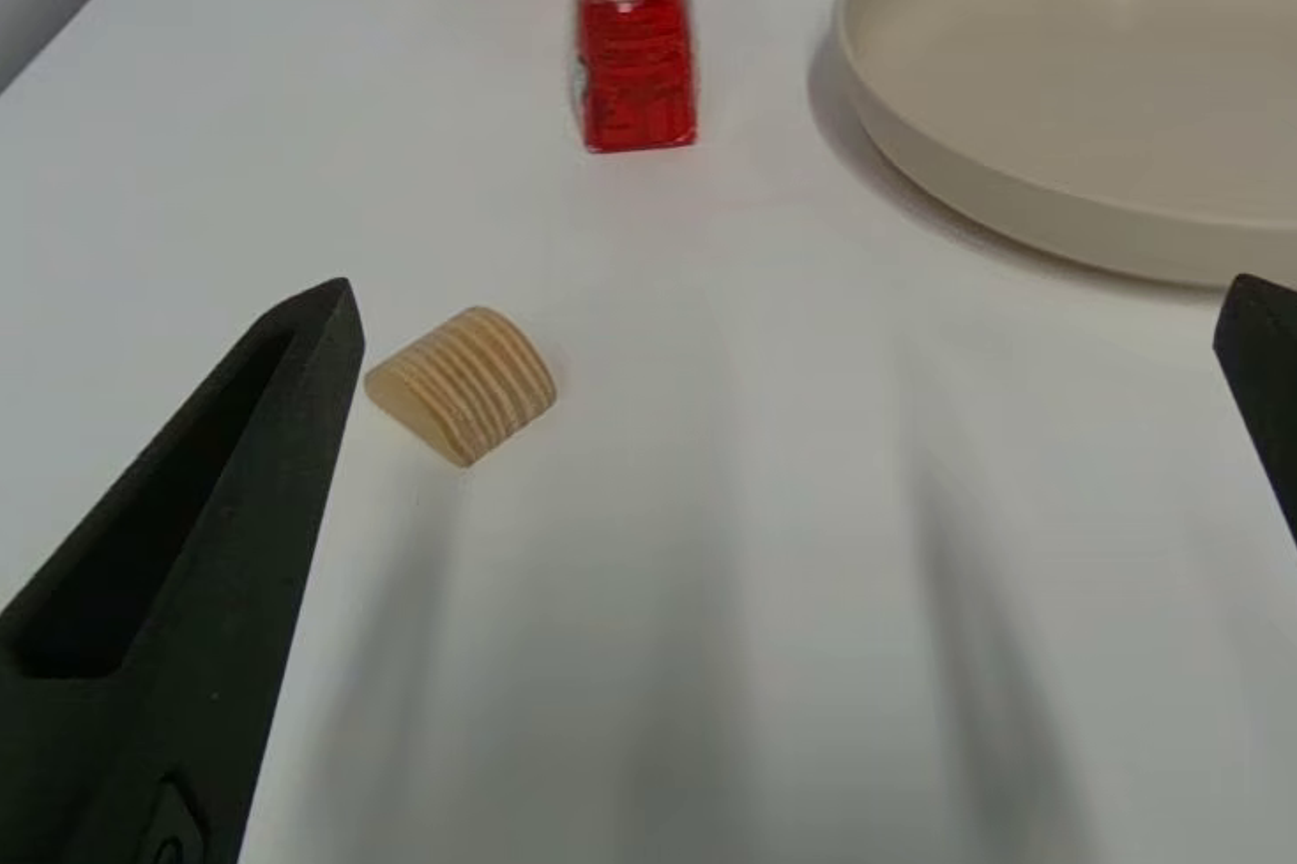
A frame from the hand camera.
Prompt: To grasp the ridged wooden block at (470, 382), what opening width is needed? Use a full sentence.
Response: Side to side, the width of the ridged wooden block at (470, 382) is about 0.033 m.

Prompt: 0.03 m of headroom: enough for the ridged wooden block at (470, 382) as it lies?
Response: Yep.

